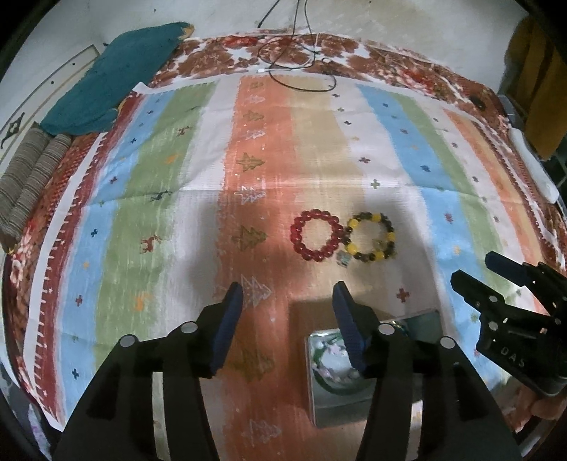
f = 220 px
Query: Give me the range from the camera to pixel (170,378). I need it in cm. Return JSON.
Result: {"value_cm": 4.8}
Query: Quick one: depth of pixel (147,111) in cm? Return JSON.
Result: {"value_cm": 40.5}
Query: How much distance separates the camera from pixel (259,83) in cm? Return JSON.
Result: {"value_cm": 45.0}
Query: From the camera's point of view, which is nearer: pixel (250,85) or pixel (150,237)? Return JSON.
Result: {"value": "pixel (150,237)"}
